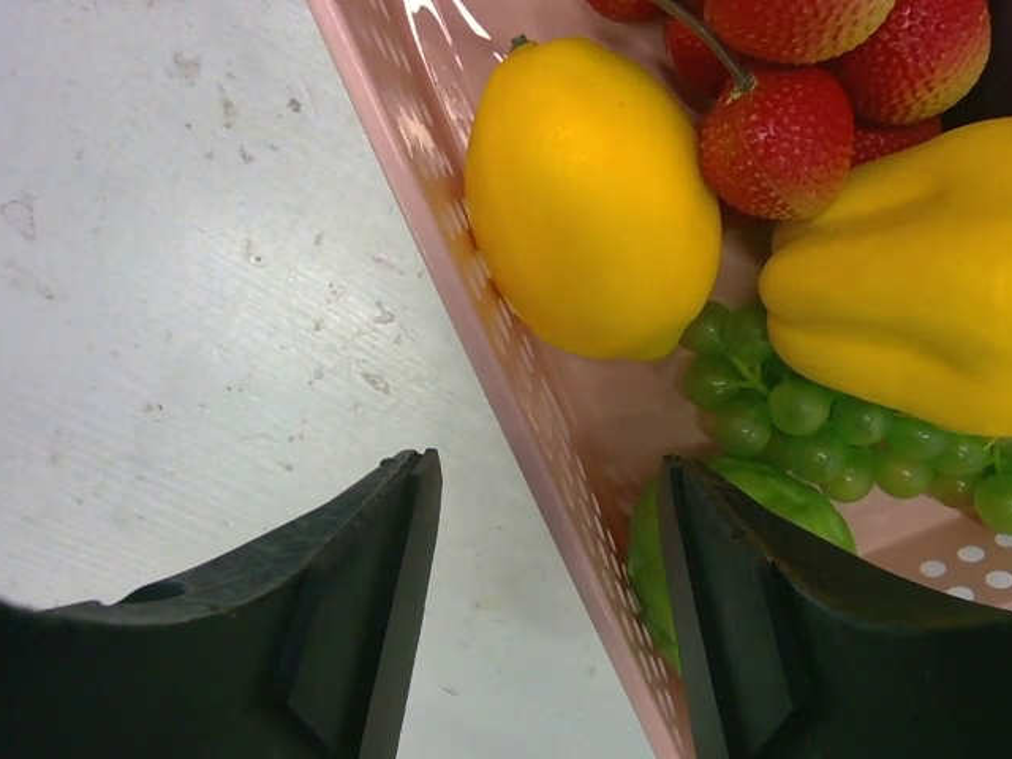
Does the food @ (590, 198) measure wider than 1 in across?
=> yep
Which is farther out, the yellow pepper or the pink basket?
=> pink basket
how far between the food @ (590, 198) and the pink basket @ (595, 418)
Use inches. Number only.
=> 4.0
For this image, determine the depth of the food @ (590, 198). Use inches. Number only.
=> 6.5
